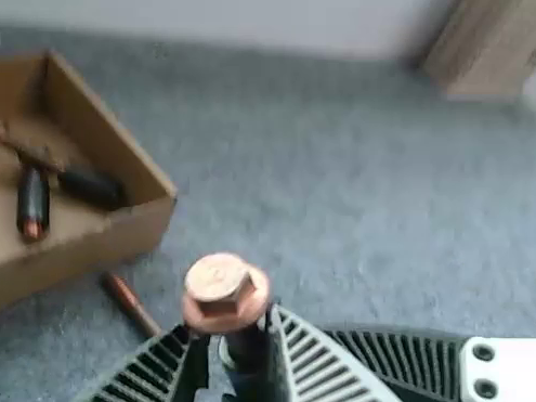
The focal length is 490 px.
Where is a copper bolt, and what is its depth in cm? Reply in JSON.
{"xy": [229, 290], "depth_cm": 10.5}
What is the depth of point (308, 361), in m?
0.104
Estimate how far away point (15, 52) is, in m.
0.407
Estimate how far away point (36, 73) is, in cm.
32.9
